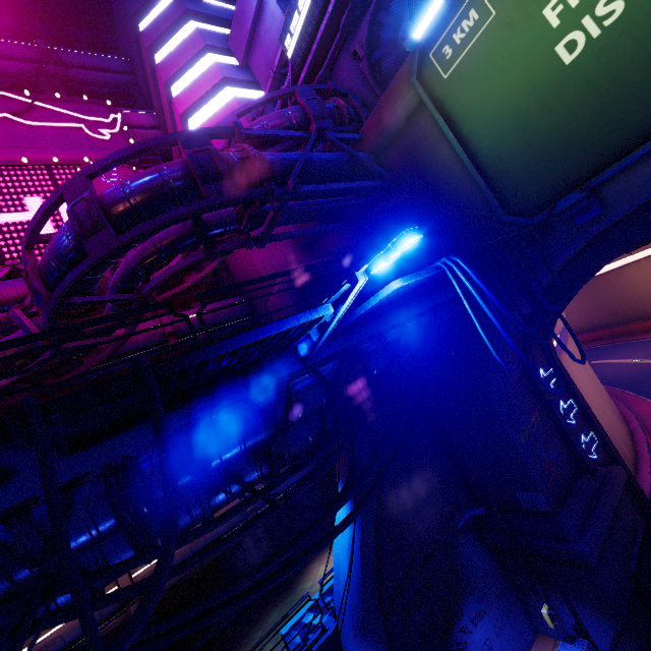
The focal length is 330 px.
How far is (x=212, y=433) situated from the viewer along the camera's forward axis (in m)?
5.27

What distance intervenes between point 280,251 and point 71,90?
17857mm

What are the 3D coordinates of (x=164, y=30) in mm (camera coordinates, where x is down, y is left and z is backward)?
(-17305, 9442, -19062)

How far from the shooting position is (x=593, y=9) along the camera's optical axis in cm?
611

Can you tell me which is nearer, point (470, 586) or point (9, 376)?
point (9, 376)

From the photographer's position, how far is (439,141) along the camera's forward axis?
9.65 meters

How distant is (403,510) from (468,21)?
1402cm

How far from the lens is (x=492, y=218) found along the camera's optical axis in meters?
9.19

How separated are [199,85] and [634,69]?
19.8 meters

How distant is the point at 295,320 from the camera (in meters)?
3.43

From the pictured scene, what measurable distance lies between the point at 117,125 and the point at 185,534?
21.8 metres

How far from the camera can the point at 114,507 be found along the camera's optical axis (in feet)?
15.5

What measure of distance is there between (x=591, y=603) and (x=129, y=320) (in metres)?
17.5

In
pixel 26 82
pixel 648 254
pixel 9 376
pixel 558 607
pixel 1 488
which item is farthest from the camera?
pixel 648 254

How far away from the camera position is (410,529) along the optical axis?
11109 millimetres

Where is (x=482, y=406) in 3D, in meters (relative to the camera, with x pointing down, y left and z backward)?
(2.81, -5.46, -11.30)

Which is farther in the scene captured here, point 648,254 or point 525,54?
point 648,254

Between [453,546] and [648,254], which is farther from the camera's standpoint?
[648,254]

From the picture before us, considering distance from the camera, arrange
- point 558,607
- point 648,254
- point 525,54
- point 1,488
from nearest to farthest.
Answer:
1. point 1,488
2. point 525,54
3. point 558,607
4. point 648,254

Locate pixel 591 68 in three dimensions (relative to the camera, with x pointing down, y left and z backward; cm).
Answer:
(-502, -520, -637)

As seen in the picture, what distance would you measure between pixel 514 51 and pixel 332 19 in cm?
977

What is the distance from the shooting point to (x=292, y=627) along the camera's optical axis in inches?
419

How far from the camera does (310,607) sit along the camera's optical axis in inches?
437
